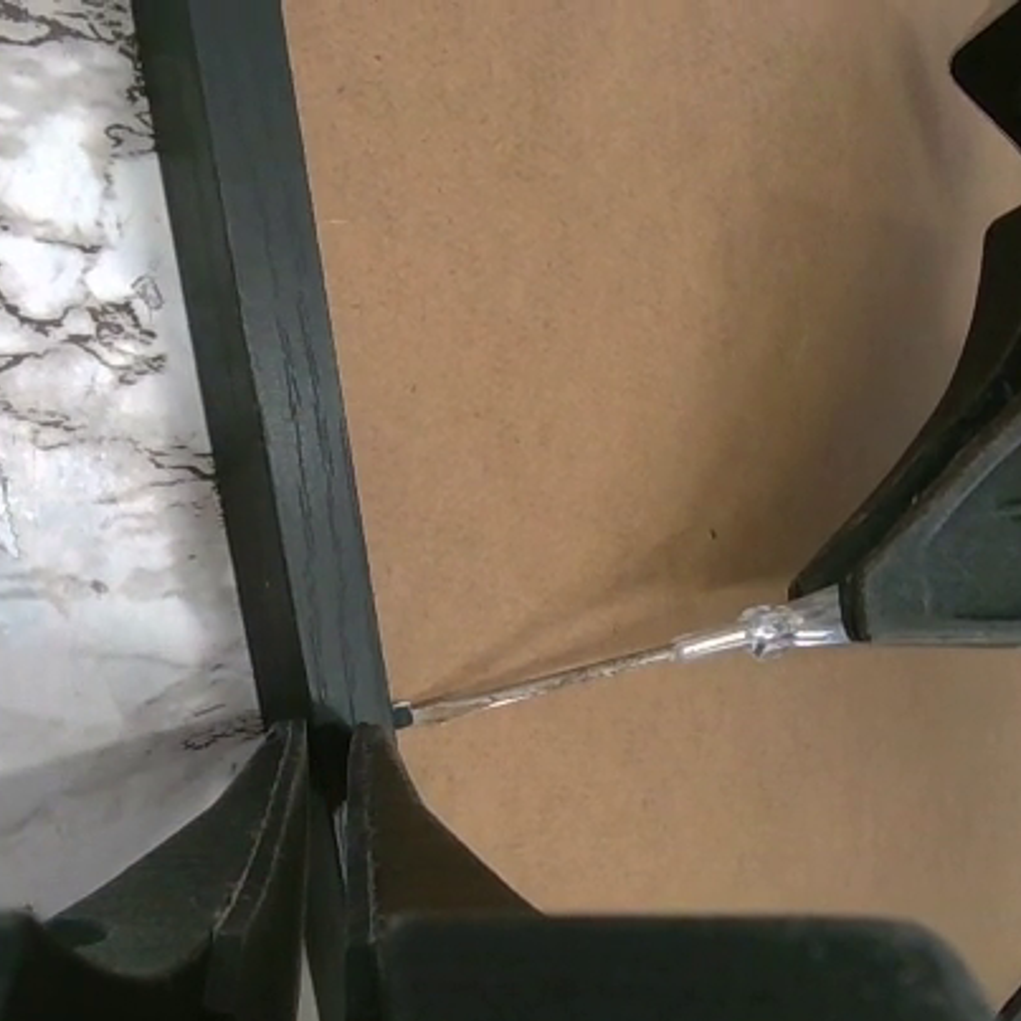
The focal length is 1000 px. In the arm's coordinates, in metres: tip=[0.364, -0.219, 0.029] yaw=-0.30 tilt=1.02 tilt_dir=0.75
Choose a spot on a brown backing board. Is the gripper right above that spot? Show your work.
Brown backing board: pixel (652, 252)
Spot straight below the gripper: (285, 736)
Error right in the image ≈ 0.084 m
Error up in the image ≈ 0.092 m
Image right, in the arm's axes = (cos(yaw), sin(yaw)) = (cos(-0.30), sin(-0.30)) = (0.955, -0.296)
Image up, in the arm's axes = (-sin(yaw), cos(yaw)) = (0.296, 0.955)
Move = error right · image right + error up · image up = 0.084 · (0.955, -0.296) + 0.092 · (0.296, 0.955) = (0.107, 0.063) m
New position = tip + move = (0.364, -0.219) + (0.107, 0.063) = (0.471, -0.156) m
Distance to move = √(0.107² + 0.063²) = 0.124 m
Lined up (within 0.02 m)? 0.124 ≥ 0.02, so no
